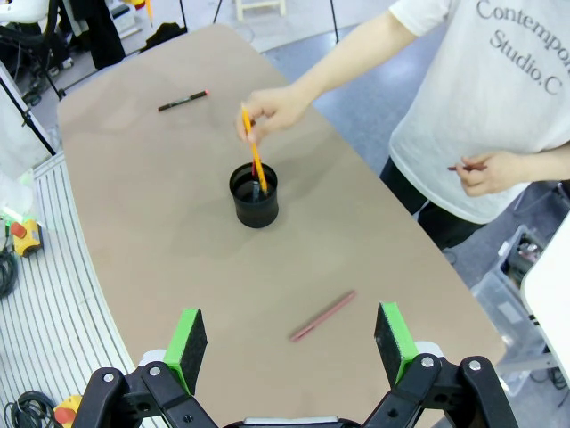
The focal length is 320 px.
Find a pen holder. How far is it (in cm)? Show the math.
Location: (256, 209)
Edges: (253, 175), (255, 227)
Apparent size = √((255 − 253)² + (227 − 175)²) = 52 px
True size ≈ 9.5 cm
Depth = focal length × true size / apparent size = 320 × 9.5 / 52 = 58.5 cm
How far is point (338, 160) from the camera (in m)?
0.68
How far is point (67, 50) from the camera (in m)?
2.17
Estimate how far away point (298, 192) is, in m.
0.64
